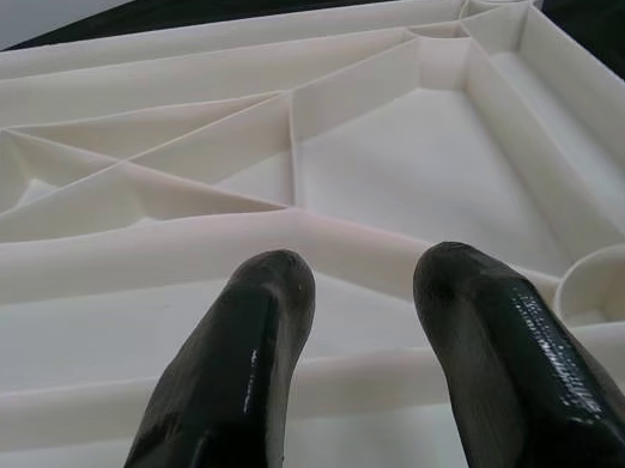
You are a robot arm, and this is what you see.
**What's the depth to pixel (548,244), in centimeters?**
15.3 centimeters

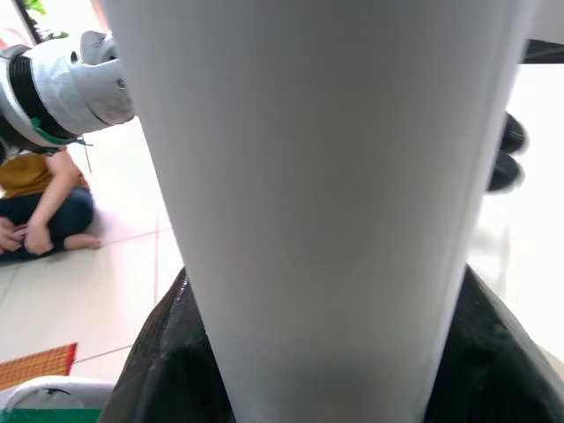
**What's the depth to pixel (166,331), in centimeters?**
6.0 centimeters

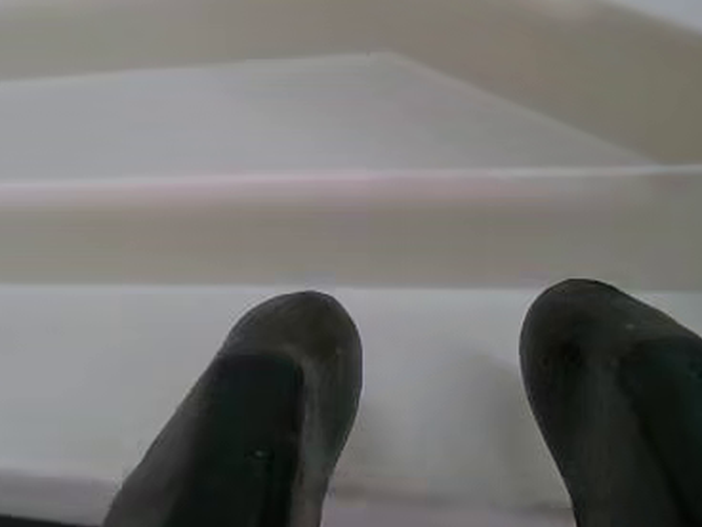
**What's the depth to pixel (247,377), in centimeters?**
7.2 centimeters

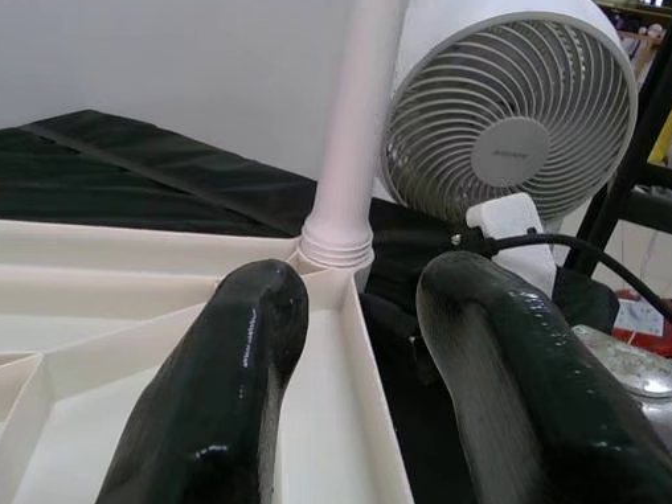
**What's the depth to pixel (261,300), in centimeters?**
7.8 centimeters

